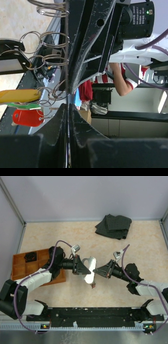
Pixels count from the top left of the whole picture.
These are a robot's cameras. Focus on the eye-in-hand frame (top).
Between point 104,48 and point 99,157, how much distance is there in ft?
0.592

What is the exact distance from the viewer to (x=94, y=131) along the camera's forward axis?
0.274 feet

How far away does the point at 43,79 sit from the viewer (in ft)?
1.655

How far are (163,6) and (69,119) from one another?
73.8 centimetres

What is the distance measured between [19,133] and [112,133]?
13.799ft

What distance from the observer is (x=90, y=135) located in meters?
0.078

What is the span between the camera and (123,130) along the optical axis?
14.006 ft

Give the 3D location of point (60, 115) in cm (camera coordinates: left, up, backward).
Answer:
(1.6, -2.1, -10.5)

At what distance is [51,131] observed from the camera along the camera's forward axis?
0.262 feet

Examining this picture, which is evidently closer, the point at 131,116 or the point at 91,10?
the point at 91,10

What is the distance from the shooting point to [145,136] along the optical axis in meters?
4.280

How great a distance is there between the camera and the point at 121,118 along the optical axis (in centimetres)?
420.4

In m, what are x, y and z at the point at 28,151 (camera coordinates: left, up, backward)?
(0.011, -0.014, -0.031)

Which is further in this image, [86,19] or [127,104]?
[127,104]

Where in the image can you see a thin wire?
(67,65)

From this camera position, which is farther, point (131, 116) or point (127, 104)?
point (127, 104)

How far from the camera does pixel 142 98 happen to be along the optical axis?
15.113 ft

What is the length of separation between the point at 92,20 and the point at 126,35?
0.124 meters
